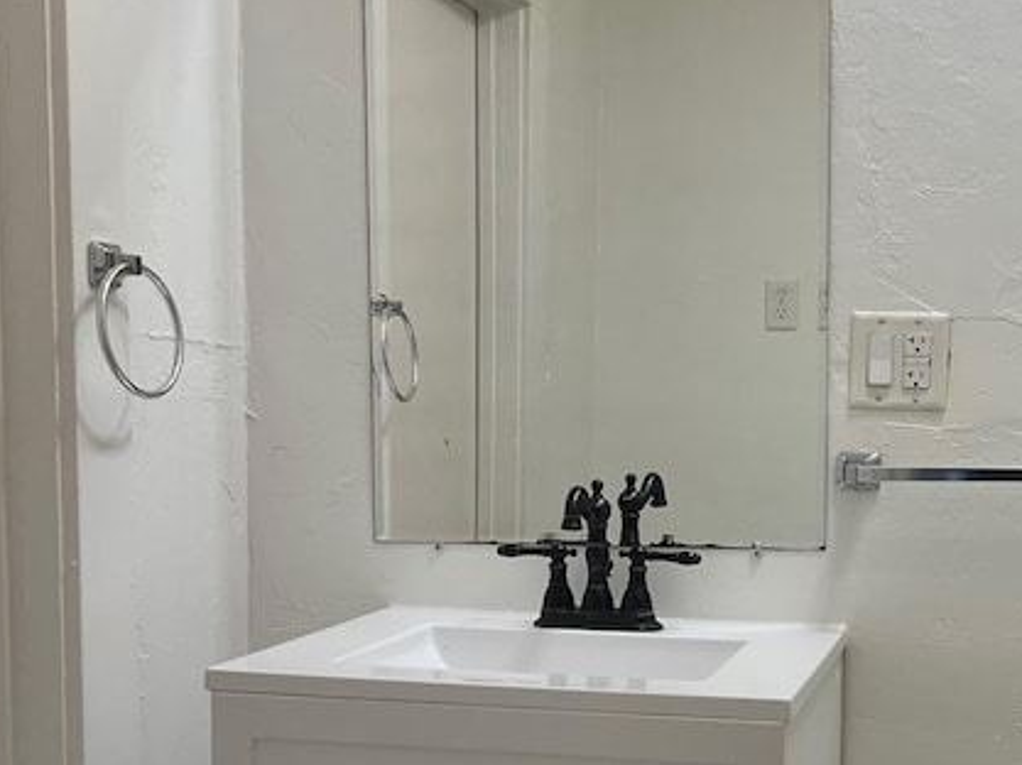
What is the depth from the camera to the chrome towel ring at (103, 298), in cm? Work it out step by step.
Opposite edges: (116, 243), (142, 401)
Physical size parallel to the image plane ≈ 16.8 cm
Apparent size = √((142 − 116)² + (401 − 243)²) = 160 px
Focal length ≈ 1500 px
Distance from the camera = focal length × physical size / apparent size = 1500 × 16.8 / 160 = 157.5 cm
